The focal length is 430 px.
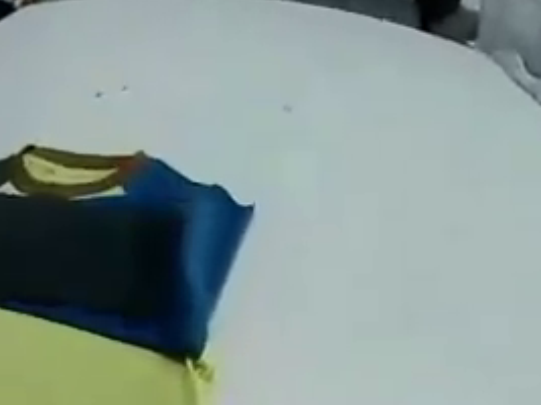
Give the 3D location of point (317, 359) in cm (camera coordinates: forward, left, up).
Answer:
(25.8, -3.2, -9.6)

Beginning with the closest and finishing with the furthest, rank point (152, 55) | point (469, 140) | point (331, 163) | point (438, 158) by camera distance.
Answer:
point (331, 163) < point (438, 158) < point (469, 140) < point (152, 55)

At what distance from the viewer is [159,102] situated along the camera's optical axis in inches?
19.17

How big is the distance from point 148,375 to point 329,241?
177 mm

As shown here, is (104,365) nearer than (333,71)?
Yes

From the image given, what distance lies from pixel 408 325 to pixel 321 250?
0.287ft

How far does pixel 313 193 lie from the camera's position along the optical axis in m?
0.38

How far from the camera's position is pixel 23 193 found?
33.9 centimetres

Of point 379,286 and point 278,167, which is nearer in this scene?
point 379,286

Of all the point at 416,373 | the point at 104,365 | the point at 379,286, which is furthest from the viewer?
the point at 379,286

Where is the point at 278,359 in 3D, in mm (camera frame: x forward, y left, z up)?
(254, -7, -96)

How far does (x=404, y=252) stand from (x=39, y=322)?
0.929ft

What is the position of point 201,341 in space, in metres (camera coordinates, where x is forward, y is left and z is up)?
(0.242, 0.040, -0.082)

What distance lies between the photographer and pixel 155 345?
239 millimetres

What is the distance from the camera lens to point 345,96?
1.819 ft

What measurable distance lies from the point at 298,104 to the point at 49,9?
75.6 centimetres

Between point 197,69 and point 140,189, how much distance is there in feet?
0.92

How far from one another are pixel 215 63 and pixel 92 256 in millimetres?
391

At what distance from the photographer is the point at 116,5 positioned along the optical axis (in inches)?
34.23

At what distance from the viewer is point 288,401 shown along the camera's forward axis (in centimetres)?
23.3

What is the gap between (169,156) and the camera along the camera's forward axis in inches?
15.83

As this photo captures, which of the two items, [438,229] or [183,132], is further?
[183,132]

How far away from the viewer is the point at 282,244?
33.0 centimetres
